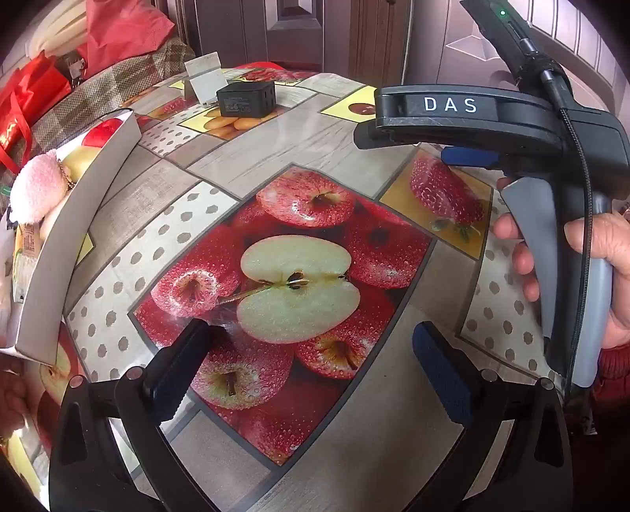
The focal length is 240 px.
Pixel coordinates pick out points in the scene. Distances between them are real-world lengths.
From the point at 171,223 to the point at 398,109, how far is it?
0.502ft

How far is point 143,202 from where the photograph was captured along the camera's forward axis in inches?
6.43

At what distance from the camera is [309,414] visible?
0.293 feet

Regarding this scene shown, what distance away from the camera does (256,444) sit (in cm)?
8.1

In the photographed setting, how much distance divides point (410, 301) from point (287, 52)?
782mm

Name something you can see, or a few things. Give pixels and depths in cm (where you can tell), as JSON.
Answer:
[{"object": "black cube-shaped power adapter", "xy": [246, 99], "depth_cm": 22.2}, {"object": "white folded card", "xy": [205, 77], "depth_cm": 25.8}, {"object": "shallow white cardboard box", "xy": [59, 236]}, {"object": "glossy fruit-print tablecloth", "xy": [307, 134], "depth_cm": 21.2}, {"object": "fluffy pink plush toy", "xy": [36, 189]}]

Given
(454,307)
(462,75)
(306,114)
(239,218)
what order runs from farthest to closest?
(462,75) → (306,114) → (239,218) → (454,307)

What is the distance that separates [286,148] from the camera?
0.196 meters

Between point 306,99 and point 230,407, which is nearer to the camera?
point 230,407

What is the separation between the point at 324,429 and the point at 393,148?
219 millimetres

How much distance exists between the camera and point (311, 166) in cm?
18.0

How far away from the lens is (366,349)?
105 mm

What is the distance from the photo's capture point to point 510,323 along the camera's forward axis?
106mm

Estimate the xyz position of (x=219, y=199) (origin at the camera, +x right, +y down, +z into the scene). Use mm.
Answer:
(-65, -41, 160)

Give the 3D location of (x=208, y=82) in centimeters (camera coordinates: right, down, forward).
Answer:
(-15.3, -25.9, 26.5)

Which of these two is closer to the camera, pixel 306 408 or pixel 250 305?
pixel 306 408

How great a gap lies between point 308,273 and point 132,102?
1.912 feet

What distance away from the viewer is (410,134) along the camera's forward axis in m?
0.094
